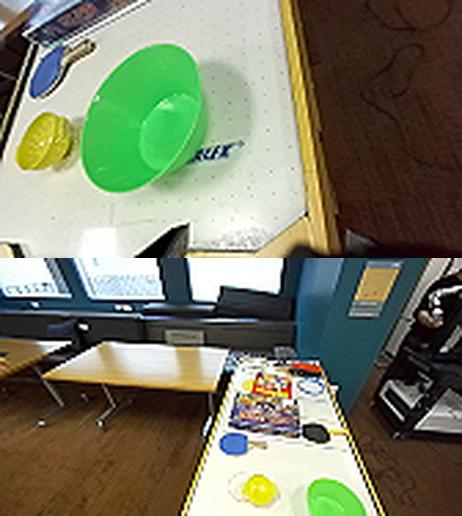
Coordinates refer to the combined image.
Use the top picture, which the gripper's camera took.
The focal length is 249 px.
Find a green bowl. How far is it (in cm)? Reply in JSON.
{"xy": [141, 116], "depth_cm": 38.9}
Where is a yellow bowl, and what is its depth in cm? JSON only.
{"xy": [42, 141], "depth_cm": 47.1}
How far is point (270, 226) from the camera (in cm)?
25.3
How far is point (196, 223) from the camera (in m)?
0.289
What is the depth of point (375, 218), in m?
0.840
